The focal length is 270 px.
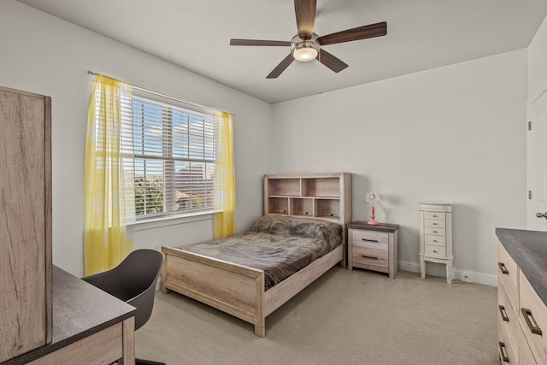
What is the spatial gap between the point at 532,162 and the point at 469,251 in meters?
1.20

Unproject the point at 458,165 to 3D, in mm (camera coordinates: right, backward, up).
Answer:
(2300, -3336, 212)

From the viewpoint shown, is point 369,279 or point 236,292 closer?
point 236,292

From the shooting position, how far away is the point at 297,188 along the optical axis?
4531mm

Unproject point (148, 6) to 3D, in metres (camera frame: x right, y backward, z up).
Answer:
(-1.03, -2.20, 1.44)

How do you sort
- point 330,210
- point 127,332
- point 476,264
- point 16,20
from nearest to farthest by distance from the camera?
point 127,332 → point 16,20 → point 476,264 → point 330,210

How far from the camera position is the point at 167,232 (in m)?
3.23

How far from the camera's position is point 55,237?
2.33 metres

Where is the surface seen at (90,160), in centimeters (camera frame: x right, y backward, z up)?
(-173, -253, 21)

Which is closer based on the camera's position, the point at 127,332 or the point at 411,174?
the point at 127,332

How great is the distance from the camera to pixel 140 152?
3.01 m

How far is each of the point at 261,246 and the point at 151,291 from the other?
5.39ft

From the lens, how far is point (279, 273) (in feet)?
8.04

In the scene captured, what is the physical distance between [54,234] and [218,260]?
4.67 ft

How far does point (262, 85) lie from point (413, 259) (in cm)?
326

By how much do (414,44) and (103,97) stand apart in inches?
126

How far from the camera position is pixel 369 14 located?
2314mm

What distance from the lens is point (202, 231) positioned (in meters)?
3.63

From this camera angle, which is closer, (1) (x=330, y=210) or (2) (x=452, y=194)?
(2) (x=452, y=194)

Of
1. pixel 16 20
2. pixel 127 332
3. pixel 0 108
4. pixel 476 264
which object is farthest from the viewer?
pixel 476 264

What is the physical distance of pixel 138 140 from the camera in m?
2.99

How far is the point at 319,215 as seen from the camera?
4289 millimetres

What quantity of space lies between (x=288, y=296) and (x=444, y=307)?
1.55 metres
